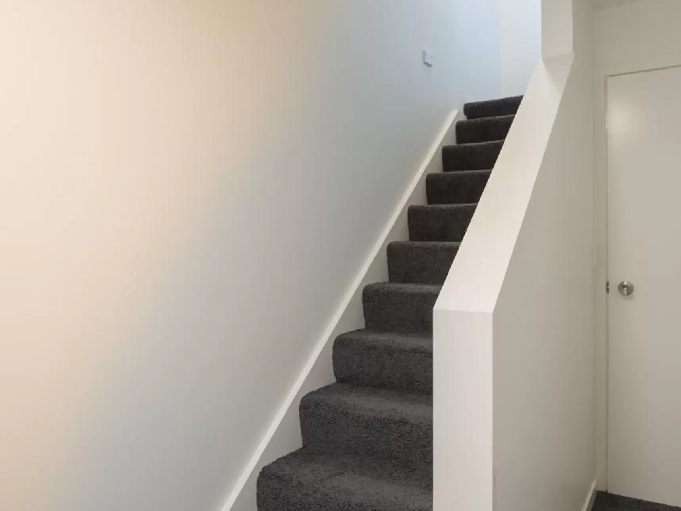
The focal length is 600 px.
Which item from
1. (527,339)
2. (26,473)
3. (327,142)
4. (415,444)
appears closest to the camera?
(26,473)

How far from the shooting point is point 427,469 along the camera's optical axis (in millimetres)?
1985

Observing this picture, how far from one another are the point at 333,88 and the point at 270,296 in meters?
0.94

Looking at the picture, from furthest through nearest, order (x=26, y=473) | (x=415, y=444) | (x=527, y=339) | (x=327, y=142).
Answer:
(x=327, y=142) > (x=415, y=444) > (x=527, y=339) > (x=26, y=473)

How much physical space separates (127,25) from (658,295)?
2430mm

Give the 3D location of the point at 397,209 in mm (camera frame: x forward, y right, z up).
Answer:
(2977, 277, 229)

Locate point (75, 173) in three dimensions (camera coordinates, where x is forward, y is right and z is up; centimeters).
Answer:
(142, -65, 20)

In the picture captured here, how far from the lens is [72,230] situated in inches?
55.9

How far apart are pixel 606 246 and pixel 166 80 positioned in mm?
2127

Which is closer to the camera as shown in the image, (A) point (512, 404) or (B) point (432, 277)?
(A) point (512, 404)

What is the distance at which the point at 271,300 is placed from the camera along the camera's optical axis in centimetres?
212

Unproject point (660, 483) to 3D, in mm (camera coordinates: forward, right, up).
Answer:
(2756, 1431, -1022)

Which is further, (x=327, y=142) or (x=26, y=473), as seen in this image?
(x=327, y=142)

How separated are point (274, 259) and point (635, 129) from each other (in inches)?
70.5

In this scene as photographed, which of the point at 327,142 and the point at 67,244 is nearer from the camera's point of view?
the point at 67,244

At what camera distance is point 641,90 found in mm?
2747

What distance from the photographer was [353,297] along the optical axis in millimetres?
2583

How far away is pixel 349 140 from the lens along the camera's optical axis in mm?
2581

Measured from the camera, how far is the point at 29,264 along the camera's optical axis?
4.35ft

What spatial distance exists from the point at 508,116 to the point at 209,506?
8.53 ft

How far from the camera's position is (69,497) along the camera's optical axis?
143 centimetres

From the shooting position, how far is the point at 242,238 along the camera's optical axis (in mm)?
1960

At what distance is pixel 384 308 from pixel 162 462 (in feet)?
3.88
